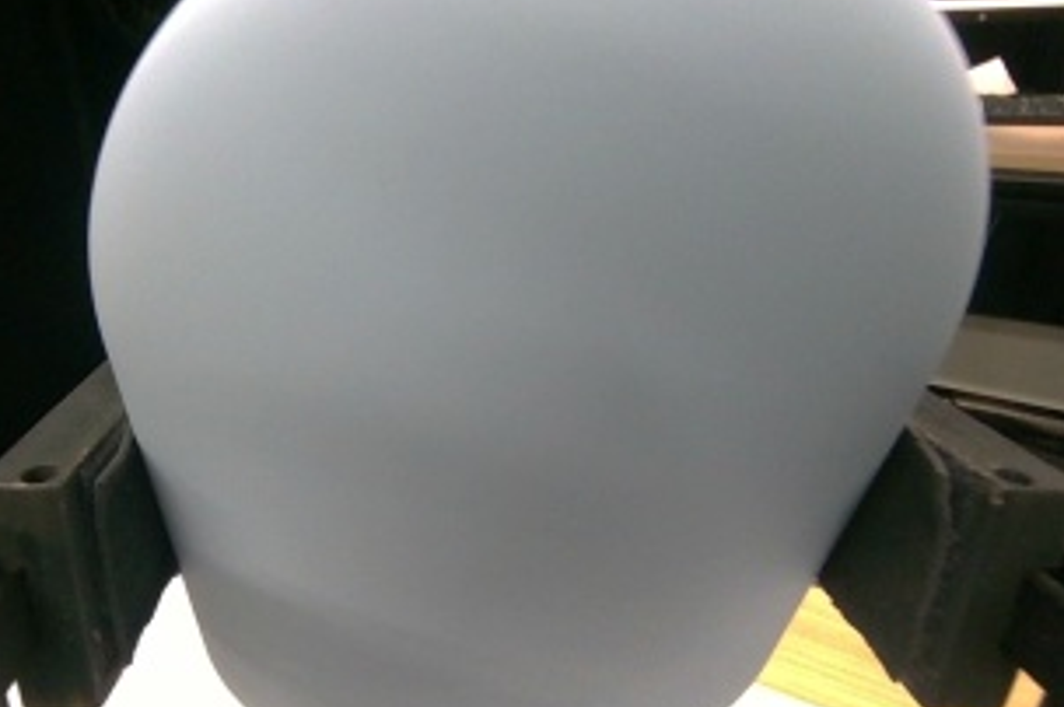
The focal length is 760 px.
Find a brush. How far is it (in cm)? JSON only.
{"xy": [540, 344], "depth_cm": 6.1}
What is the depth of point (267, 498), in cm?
7.1
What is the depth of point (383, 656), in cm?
7.7
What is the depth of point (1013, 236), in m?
1.298
